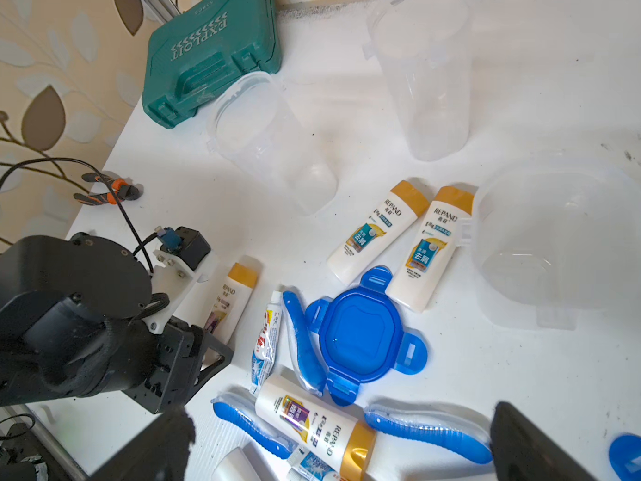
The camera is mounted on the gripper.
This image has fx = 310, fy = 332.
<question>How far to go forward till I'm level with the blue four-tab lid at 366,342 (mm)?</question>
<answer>173 millimetres</answer>
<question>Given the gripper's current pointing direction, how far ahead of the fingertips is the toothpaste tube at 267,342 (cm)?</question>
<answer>19.9 centimetres</answer>
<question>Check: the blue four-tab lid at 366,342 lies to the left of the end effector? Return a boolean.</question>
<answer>False</answer>
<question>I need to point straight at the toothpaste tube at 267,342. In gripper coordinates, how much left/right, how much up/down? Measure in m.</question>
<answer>0.077 metres left; 0.155 metres down</answer>
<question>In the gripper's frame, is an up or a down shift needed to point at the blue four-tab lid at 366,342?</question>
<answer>Down</answer>
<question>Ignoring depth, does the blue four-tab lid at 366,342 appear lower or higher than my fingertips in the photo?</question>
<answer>Higher</answer>
